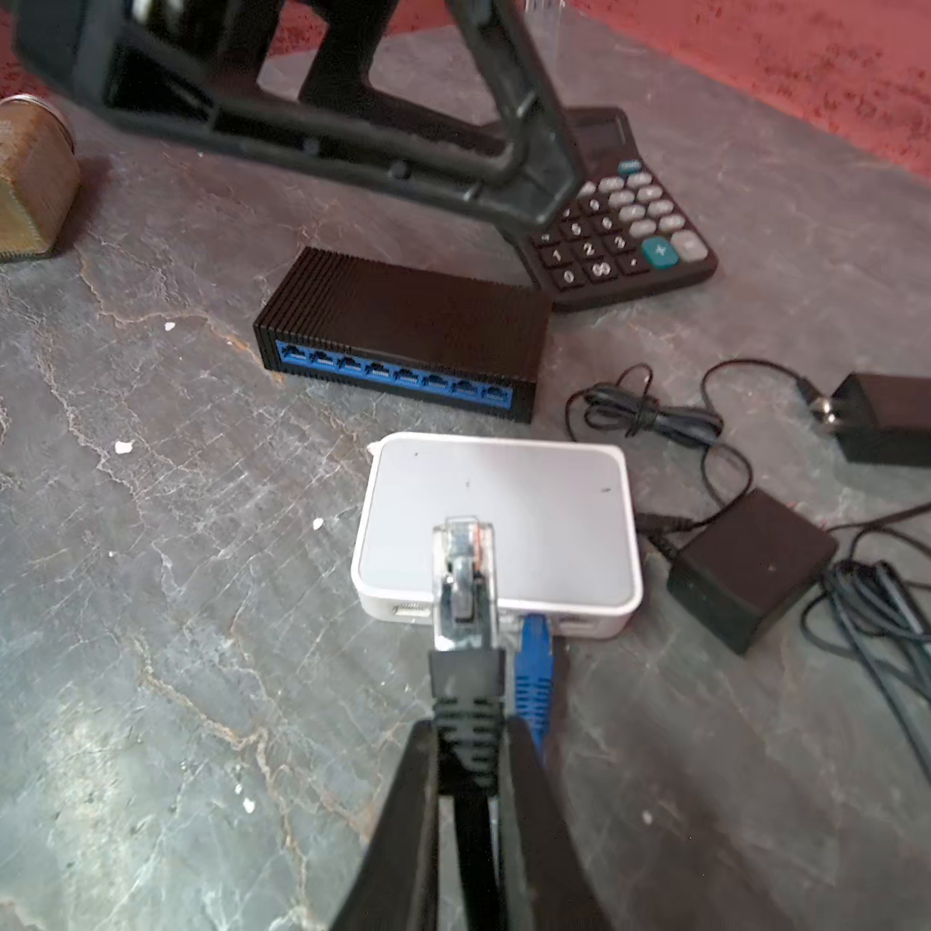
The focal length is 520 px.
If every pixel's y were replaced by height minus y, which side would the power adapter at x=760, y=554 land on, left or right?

Right.

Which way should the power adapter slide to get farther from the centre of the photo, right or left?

Right.

